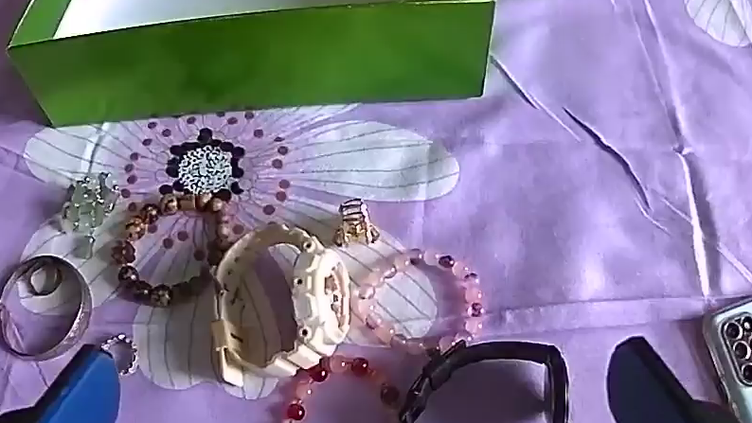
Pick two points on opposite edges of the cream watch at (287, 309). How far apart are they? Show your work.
Real size ≈ 6.1 cm
Endpoints: (215, 309), (349, 309)
Apparent size = 349 − 215 = 134 px
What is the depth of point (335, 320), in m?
0.237
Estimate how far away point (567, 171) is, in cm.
30.8
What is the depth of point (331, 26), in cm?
28.9
